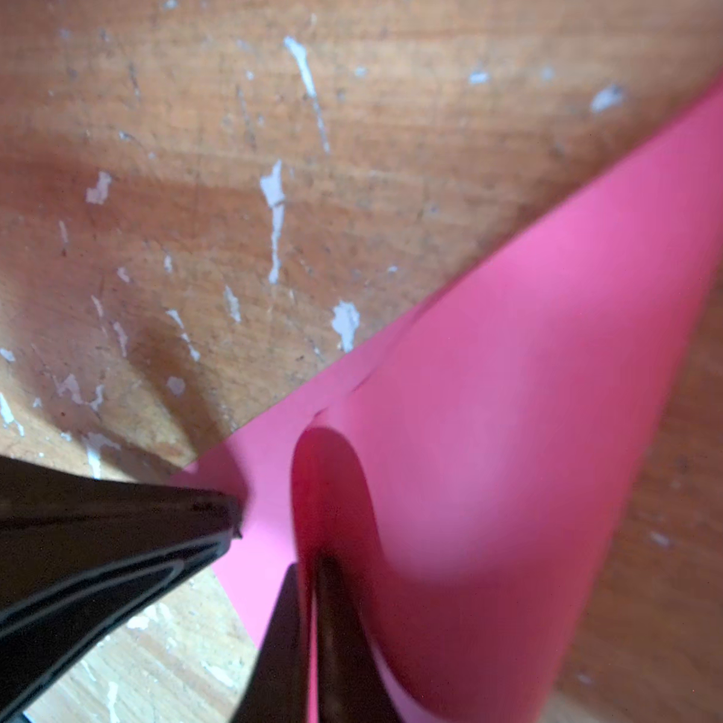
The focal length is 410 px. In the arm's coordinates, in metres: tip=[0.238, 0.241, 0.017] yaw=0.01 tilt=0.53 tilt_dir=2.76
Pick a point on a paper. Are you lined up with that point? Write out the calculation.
Paper: at (527, 375)
Where the gripper would land: (321, 573)
Offset right in the image: about 0.038 m
Offset up in the image: about 0.054 m
Image right, in the arm's axes = (cos(yaw), sin(yaw)) = (cos(0.01), sin(0.01)) = (1.000, 0.010)
Image up, in the arm's axes = (-sin(yaw), cos(yaw)) = (-0.010, 1.000)
Move = offset right * image right + offset up * image up = 0.038 * (1.000, 0.010) + 0.054 * (-0.010, 1.000) = (0.037, 0.054) m
Target = tip + move = (0.238, 0.241) + (0.037, 0.054) = (0.275, 0.295) m
Length of the move = sqrt(0.037^2 + 0.054^2) = 0.065 m
Lined up (within 0.02 m)? 0.065 >= 0.02, so no
